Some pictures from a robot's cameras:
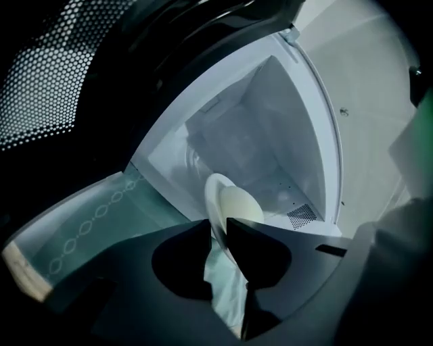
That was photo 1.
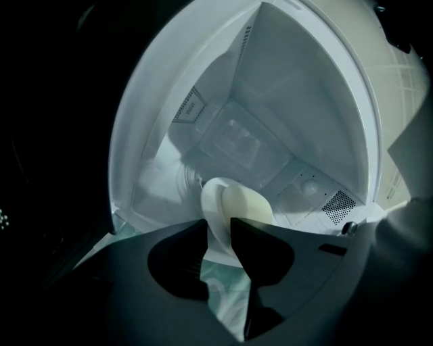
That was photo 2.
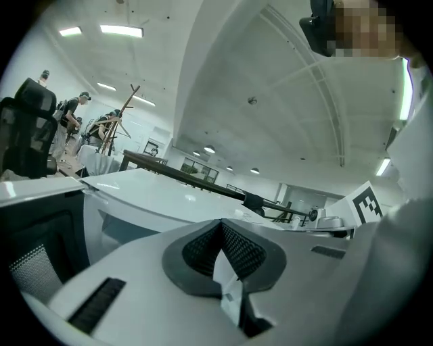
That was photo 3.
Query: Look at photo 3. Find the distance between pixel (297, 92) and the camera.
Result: 143.5 cm.
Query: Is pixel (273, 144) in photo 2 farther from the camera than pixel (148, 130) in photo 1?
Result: Yes.
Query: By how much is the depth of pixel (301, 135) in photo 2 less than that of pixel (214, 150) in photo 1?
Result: 18.0 cm.
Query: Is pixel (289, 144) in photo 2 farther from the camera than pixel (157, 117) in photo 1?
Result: Yes.
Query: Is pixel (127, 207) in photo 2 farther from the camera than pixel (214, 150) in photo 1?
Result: No.
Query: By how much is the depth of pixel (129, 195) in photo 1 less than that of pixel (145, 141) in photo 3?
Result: 378.9 cm.
